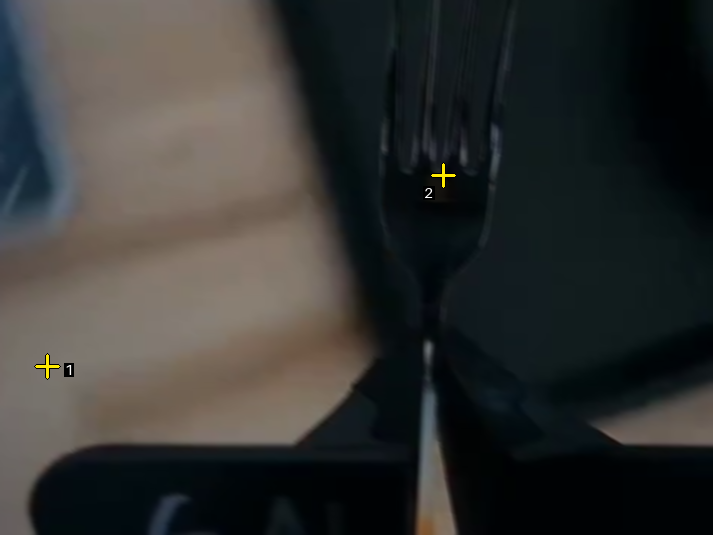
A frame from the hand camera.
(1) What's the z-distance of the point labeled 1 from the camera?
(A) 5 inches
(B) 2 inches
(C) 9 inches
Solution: (C)
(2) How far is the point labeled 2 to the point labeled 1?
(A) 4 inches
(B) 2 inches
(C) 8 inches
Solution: (C)
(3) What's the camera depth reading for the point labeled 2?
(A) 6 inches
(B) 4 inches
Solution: (B)
